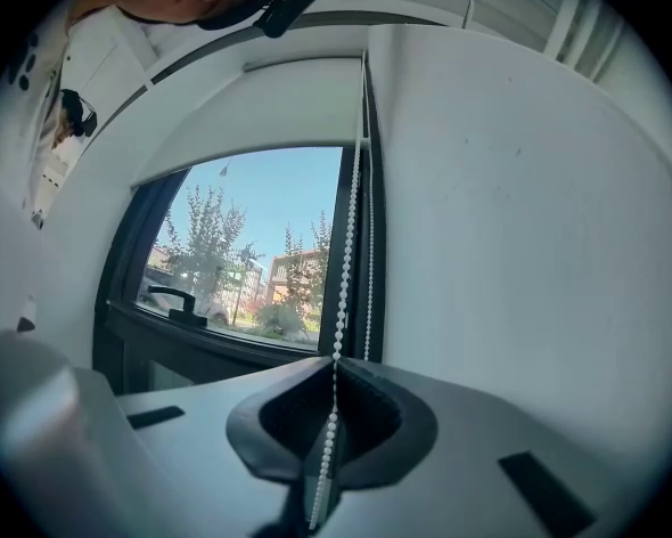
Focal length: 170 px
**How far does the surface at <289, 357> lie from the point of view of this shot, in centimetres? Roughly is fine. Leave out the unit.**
24

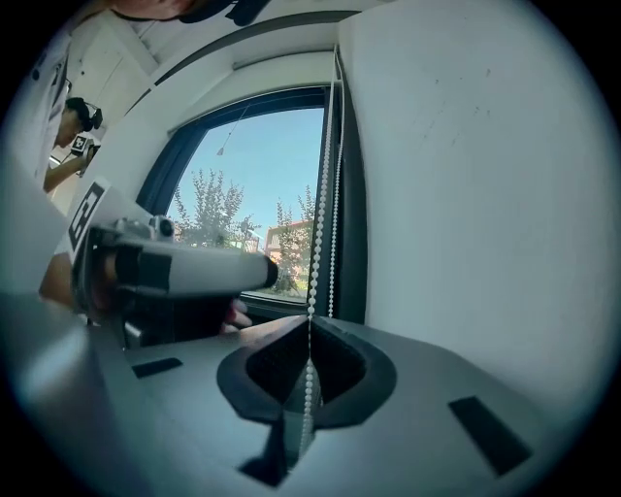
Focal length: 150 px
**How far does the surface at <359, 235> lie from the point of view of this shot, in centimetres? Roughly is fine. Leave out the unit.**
20

